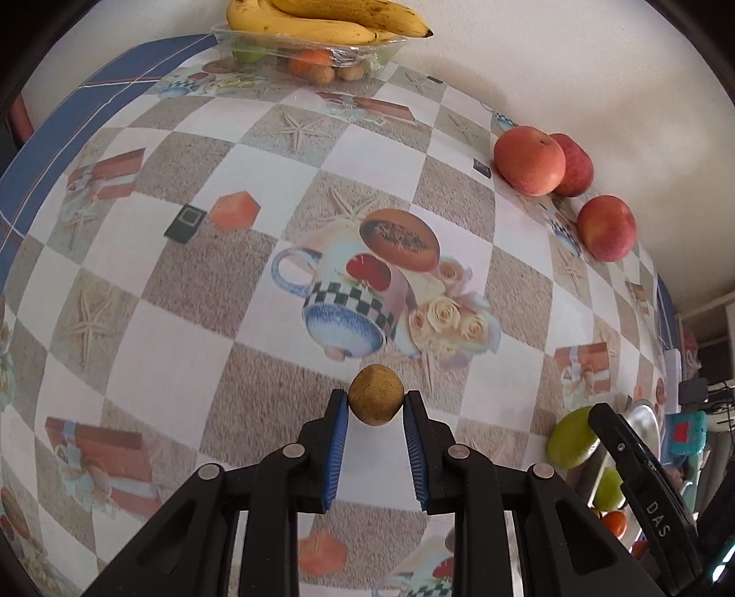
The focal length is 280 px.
| the small round brown fruit at (376, 392) depth from viewpoint (mm) | 113 |
| the small round brown fruit at (376, 392) physical width (mm) | 23 |
| direct distance the small round brown fruit at (376, 392)–the green fruit at (573, 442) (mm) | 155 |
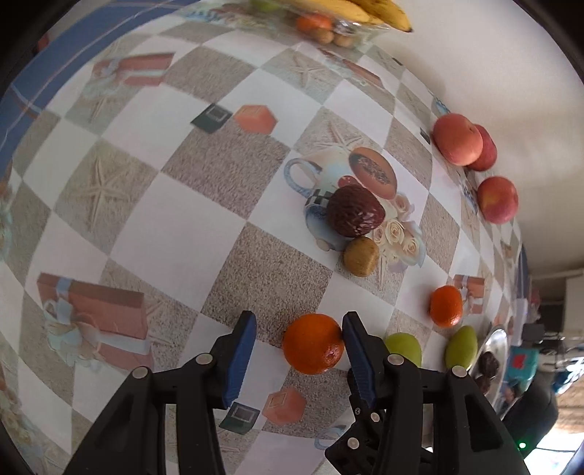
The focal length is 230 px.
| the orange at (313, 345) depth from viewpoint (mm) | 110 |
| the dark fruit at (353, 212) physical width (mm) | 32 |
| direct distance the dark fruit at (353, 212)–the orange at (313, 345) (mm) | 76 |
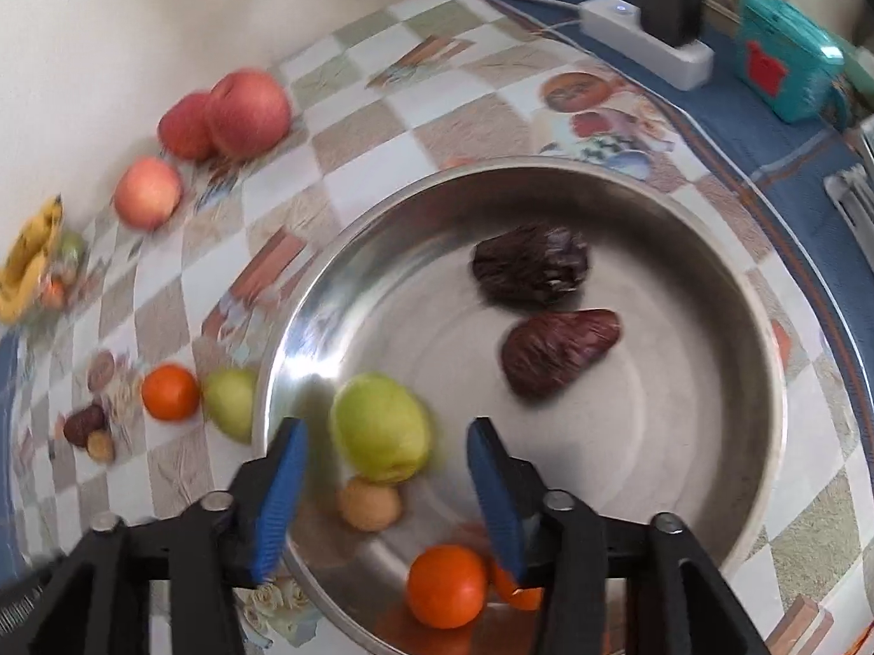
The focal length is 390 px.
| the green fruit at (380, 425) depth from viewpoint (mm) | 143 |
| the green fruit at (380, 425) physical width (mm) | 45 |
| direct distance the bowl at (677, 422)–the green fruit at (380, 425) (mm) | 128 |
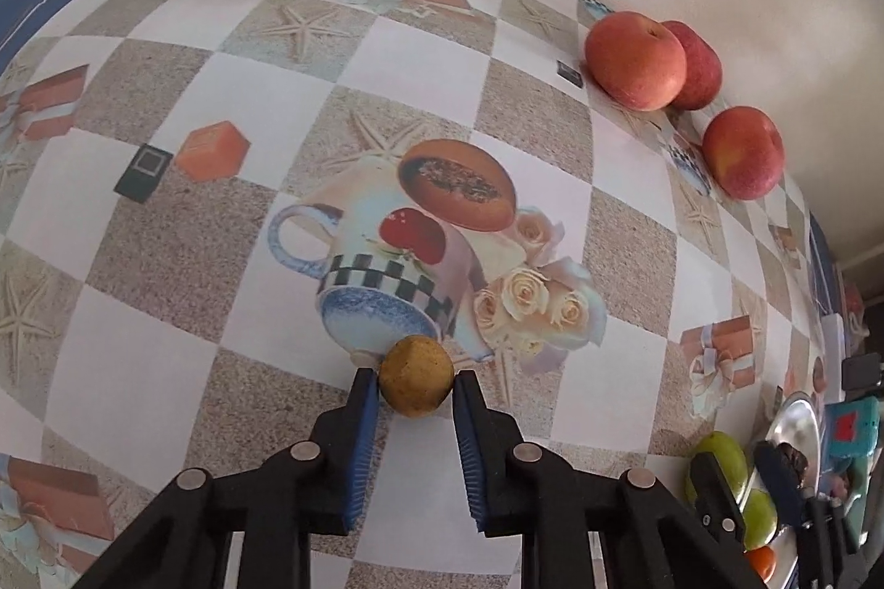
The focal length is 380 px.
| the small round brown fruit at (416, 370) depth from viewpoint (mm) | 114 |
